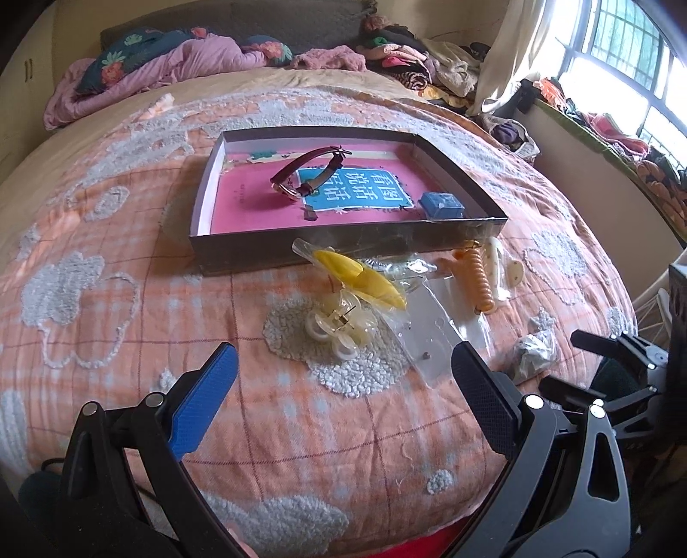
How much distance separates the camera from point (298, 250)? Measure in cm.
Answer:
18.8 centimeters.
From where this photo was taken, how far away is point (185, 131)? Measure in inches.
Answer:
14.8 inches.
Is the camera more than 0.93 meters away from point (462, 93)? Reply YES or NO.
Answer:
YES.
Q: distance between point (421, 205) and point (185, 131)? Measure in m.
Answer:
0.435 meters.
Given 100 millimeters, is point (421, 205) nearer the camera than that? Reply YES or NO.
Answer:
NO.
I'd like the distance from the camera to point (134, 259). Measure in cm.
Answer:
18.3 centimeters.
